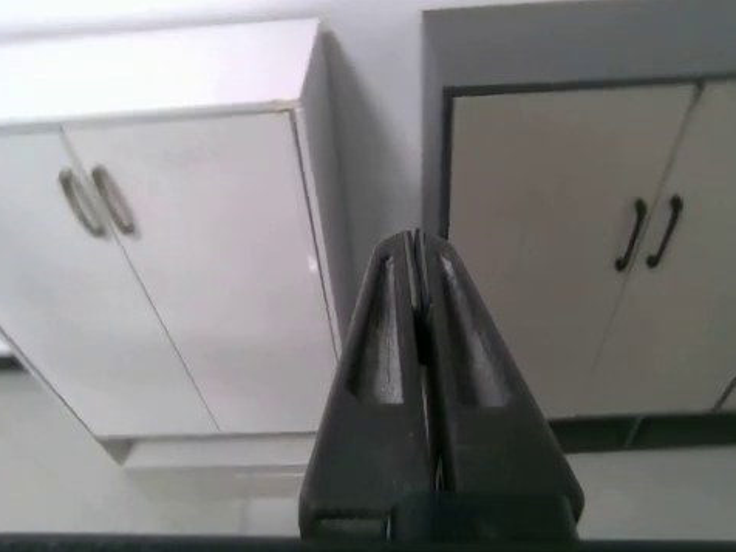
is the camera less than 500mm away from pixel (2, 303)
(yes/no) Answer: no
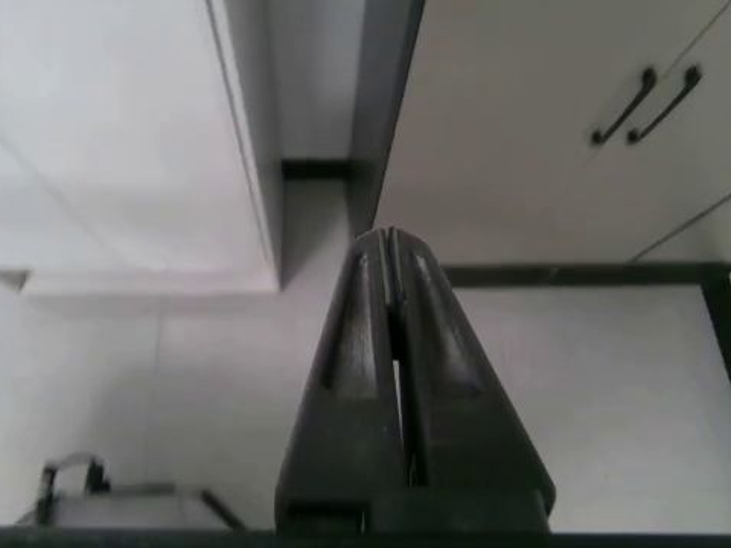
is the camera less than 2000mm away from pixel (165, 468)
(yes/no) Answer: yes
